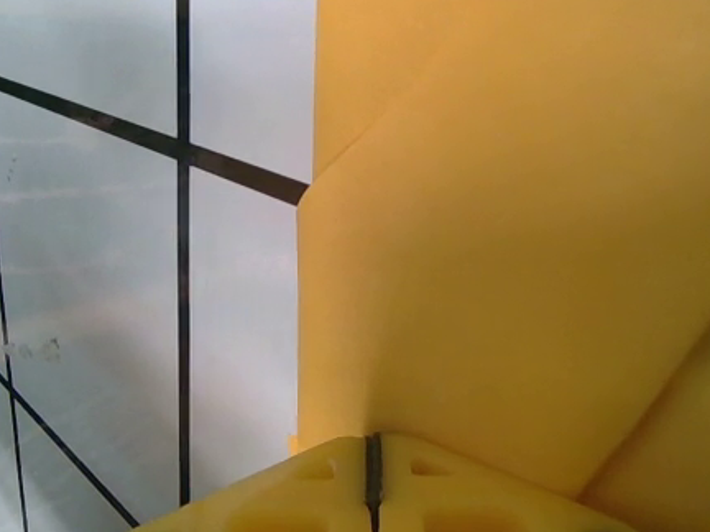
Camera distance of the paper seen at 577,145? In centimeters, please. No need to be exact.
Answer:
6 centimeters
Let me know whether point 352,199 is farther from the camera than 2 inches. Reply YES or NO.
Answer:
YES
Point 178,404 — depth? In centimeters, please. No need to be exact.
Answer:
14 centimeters
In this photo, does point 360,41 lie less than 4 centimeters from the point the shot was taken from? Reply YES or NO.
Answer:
NO
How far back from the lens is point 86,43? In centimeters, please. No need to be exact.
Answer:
13 centimeters
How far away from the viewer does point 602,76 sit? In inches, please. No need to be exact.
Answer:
2 inches
